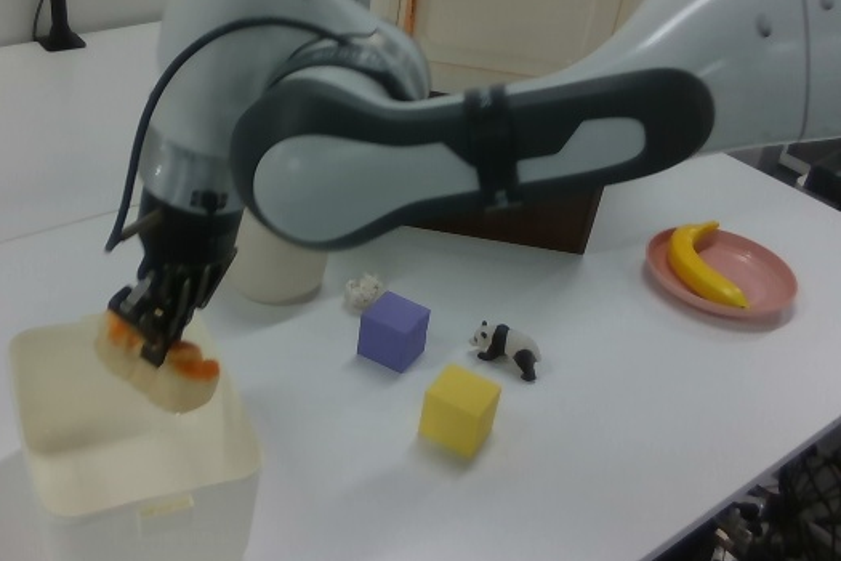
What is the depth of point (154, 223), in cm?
68.7
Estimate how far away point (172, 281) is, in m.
0.72
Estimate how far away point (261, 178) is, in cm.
53.1
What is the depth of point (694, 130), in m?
0.50
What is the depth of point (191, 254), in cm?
69.3
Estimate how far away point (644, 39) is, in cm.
50.8
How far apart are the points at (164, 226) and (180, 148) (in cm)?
7.3
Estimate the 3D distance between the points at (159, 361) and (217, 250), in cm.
13.9
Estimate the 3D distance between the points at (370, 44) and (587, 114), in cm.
15.1
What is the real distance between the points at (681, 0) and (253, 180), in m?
0.25
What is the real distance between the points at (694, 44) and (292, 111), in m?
0.21
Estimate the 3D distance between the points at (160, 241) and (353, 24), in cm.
21.1
